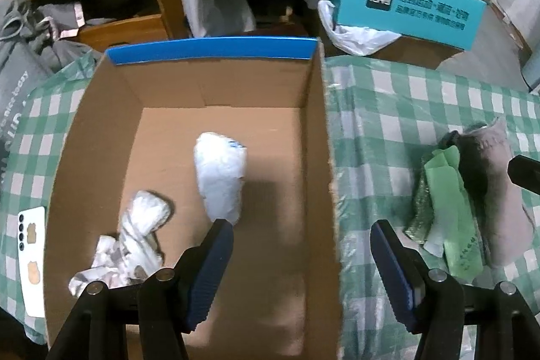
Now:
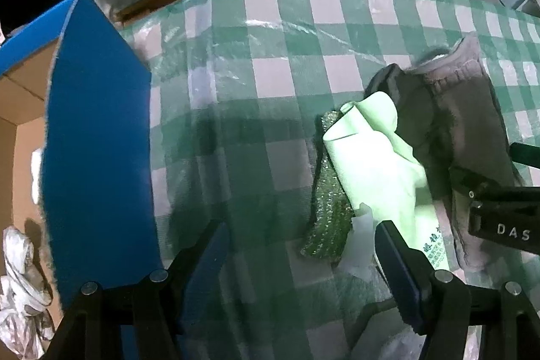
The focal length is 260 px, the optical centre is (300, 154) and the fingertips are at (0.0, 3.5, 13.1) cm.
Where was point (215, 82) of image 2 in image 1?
[361, 124]
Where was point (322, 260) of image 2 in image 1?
[416, 242]
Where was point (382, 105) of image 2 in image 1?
[454, 152]
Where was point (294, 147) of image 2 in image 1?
[403, 172]
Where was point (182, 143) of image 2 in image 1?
[338, 156]
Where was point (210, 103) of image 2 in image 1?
[358, 136]
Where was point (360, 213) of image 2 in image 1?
[438, 216]
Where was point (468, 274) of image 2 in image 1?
[492, 270]
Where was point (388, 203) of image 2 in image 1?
[453, 213]
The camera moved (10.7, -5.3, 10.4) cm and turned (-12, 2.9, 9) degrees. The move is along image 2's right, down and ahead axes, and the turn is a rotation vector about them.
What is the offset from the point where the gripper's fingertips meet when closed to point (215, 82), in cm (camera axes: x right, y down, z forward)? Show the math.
Match in image 1: (361, 124)
Lens distortion: small
Without the rotation = (361, 124) rotated by (12, -2.9, -9) degrees = (340, 59)
Shift in x = 340 - 215 = 125 px
Pixels from centre = 340 - 300 = 40 px
Depth = (focal length * move right - pixels from centre * move ahead) / shift = (260 * 10.7 - 40 * 10.4) / 125 = (2782 - 416) / 125 = 2366 / 125 = 18.9 cm
Right of the camera ~ -6.6 cm
Down from the camera ~ -5.6 cm
Offset = (right, down, depth) - fingertips = (-6.6, -5.6, 18.9) - (0.0, 3.5, 13.1) = (-6.6, -9.1, 5.8) cm
If I closed now, would that point be between the fingertips? no
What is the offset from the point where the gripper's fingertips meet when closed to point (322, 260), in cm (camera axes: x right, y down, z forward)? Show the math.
Match in image 1: (416, 242)
Lens distortion: significant, but it mostly cancels in the depth
Without the rotation = (416, 242) rotated by (12, -2.9, -9) degrees = (404, 167)
Shift in y = 167 - 260 = -93 px
Pixels from centre = 167 - 154 = 13 px
Depth = (focal length * move down - pixels from centre * move ahead) / shift = (260 * (-5.3) - 13 * 10.4) / (-93) = (-1378 - 135.2) / (-93) = -1513.2 / (-93) = 16.3 cm
Right of the camera ~ 1.5 cm
Down from the camera ~ 7.1 cm
Offset = (right, down, depth) - fingertips = (1.5, 7.1, 16.3) - (0.0, 3.5, 13.1) = (1.5, 3.6, 3.2) cm
If I closed now, would that point be between the fingertips? no
